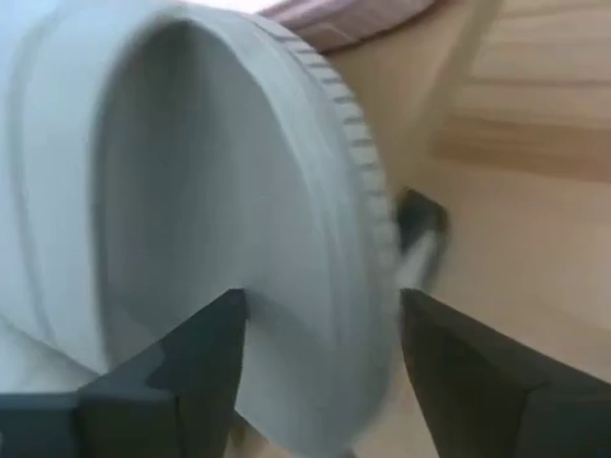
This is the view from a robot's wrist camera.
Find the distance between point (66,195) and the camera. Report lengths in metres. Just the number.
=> 0.101
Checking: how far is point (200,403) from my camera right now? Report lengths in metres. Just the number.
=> 0.066
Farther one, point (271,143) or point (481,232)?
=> point (481,232)
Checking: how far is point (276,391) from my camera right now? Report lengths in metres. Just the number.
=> 0.111
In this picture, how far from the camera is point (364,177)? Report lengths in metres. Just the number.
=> 0.092
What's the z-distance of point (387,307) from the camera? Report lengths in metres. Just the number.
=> 0.094
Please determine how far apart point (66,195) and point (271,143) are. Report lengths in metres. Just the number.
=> 0.054
